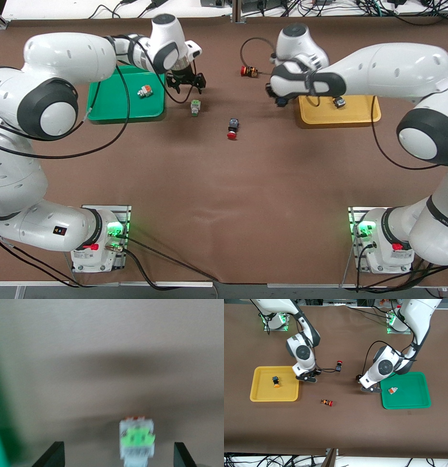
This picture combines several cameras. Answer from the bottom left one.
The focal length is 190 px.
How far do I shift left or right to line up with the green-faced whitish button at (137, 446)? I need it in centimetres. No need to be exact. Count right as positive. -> 2
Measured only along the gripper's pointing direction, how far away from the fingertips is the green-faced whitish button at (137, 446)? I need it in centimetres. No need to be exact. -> 4
